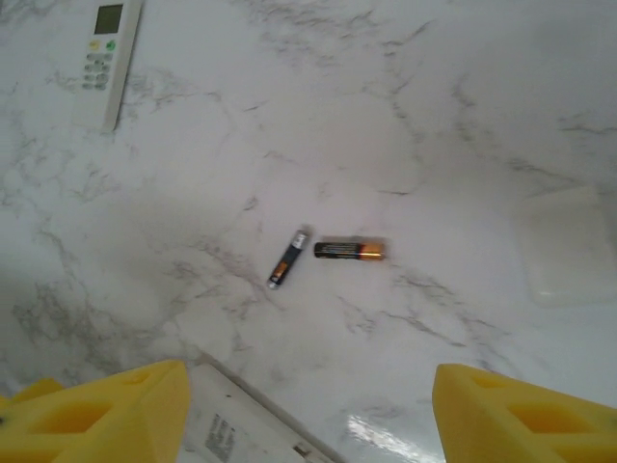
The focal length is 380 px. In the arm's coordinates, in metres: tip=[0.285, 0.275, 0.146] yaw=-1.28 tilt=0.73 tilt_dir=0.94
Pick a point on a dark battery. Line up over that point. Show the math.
Dark battery: pixel (301, 238)
Where the gripper would land: (427, 328)
Offset right in the image ≈ -0.074 m
Offset up in the image ≈ 0.053 m
Image right, in the arm's axes = (cos(yaw), sin(yaw)) = (cos(-1.28), sin(-1.28)) = (0.287, -0.958)
Image up, in the arm's axes = (-sin(yaw), cos(yaw)) = (0.958, 0.287)
Move = offset right · image right + offset up · image up = -0.074 · (0.287, -0.958) + 0.053 · (0.958, 0.287) = (0.030, 0.086) m
Target = tip + move = (0.285, 0.275) + (0.030, 0.086) = (0.315, 0.361) m
Distance to move = √(0.030² + 0.086²) = 0.091 m
Lined up to begin with (within 0.02 m)? 0.091 ≥ 0.02, so no
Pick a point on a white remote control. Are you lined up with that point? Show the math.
White remote control: pixel (117, 16)
Where the gripper would land: (427, 328)
Offset right in the image ≈ -0.261 m
Offset up in the image ≈ 0.267 m
Image right, in the arm's axes = (cos(yaw), sin(yaw)) = (cos(-1.28), sin(-1.28)) = (0.287, -0.958)
Image up, in the arm's axes = (-sin(yaw), cos(yaw)) = (0.958, 0.287)
Move = offset right · image right + offset up · image up = -0.261 · (0.287, -0.958) + 0.267 · (0.958, 0.287) = (0.181, 0.327) m
Target = tip + move = (0.285, 0.275) + (0.181, 0.327) = (0.466, 0.602) m
Distance to move = √(0.181² + 0.327²) = 0.374 m
Lined up (within 0.02 m)? 0.374 ≥ 0.02, so no
